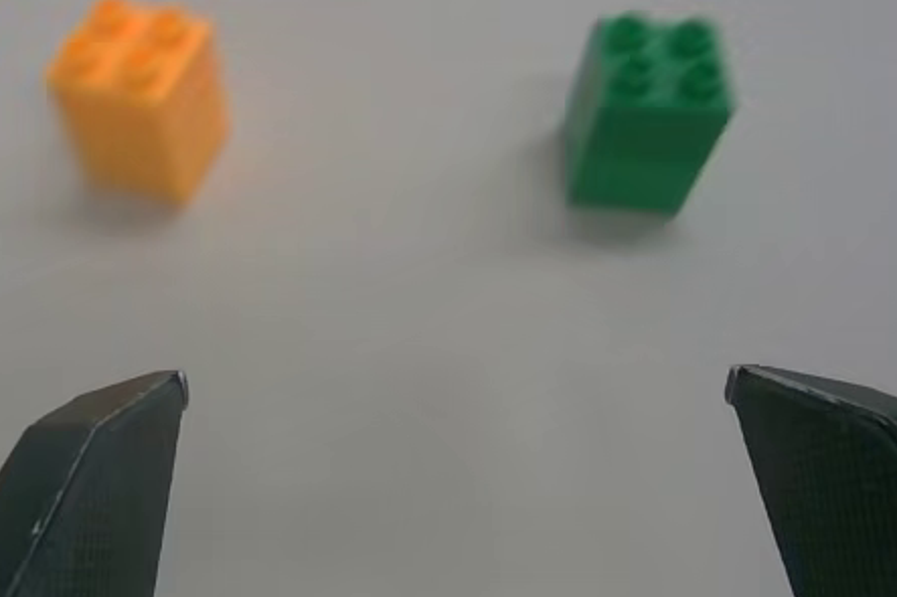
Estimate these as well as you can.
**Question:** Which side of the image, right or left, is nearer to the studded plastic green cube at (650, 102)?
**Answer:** right

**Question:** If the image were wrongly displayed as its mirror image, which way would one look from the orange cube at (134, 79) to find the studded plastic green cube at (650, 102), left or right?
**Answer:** left

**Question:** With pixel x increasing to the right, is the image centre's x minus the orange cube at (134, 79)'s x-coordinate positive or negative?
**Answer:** positive

